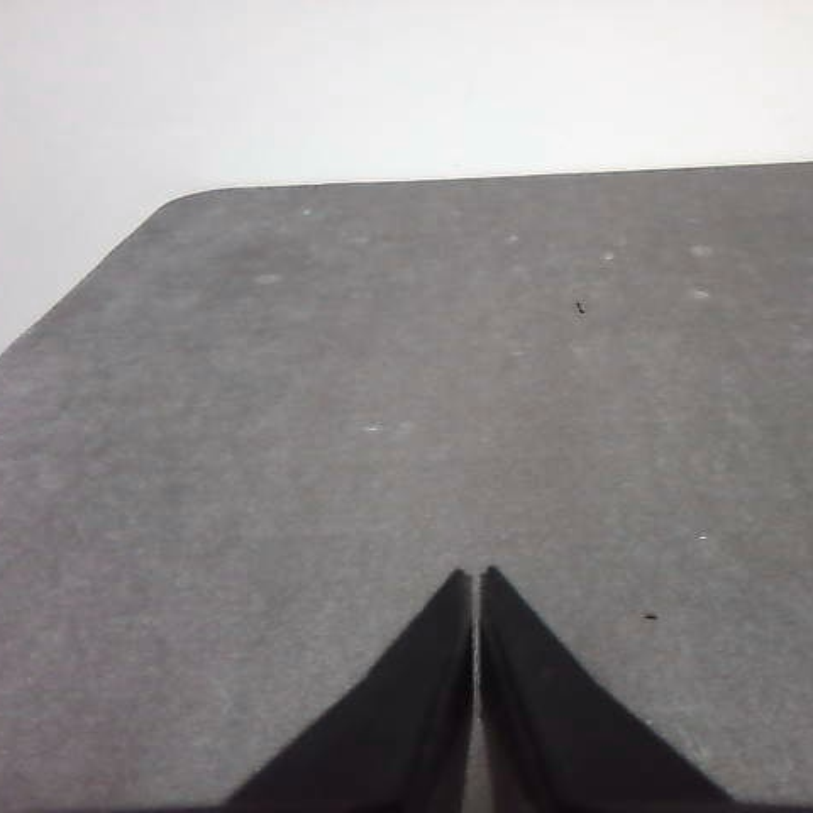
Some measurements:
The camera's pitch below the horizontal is 33°.
